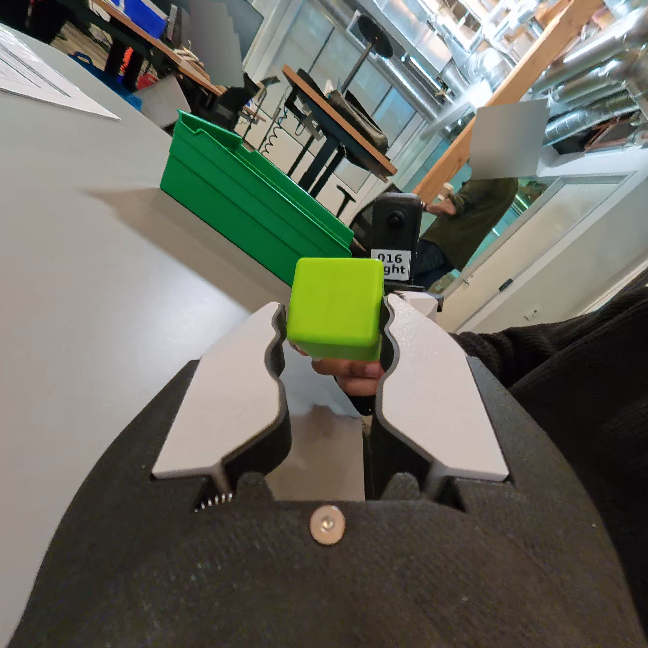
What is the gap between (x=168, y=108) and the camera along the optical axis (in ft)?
8.70

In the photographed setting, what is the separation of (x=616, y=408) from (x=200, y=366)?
31.9cm

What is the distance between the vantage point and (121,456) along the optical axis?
0.216 ft

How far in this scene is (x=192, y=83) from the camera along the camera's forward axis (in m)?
2.83

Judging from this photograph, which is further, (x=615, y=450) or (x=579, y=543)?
(x=615, y=450)

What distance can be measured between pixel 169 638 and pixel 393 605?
0.100 ft

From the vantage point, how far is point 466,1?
317.9 centimetres

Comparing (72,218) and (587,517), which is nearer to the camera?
(587,517)

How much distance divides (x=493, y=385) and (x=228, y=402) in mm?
73

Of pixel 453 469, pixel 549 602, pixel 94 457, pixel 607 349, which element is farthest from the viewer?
pixel 607 349

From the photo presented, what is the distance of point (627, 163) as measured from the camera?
98.73 inches

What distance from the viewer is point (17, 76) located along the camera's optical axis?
39.3 cm

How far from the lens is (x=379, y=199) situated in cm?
26.5

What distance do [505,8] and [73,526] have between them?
4.71 meters

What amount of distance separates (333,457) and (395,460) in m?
0.19

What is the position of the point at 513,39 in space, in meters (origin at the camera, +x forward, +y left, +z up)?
(3.026, -1.995, 2.984)

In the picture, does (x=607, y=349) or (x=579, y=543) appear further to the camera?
(x=607, y=349)

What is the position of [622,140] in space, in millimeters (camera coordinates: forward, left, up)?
(2597, -2739, 1677)

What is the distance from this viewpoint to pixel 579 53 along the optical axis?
2001 mm

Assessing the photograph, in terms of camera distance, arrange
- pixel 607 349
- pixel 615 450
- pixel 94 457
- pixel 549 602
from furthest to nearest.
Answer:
1. pixel 607 349
2. pixel 615 450
3. pixel 94 457
4. pixel 549 602

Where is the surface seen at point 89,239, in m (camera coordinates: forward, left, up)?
(0.256, 0.199, 0.072)

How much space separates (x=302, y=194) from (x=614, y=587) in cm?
61.3

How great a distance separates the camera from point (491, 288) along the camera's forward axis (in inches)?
129.92
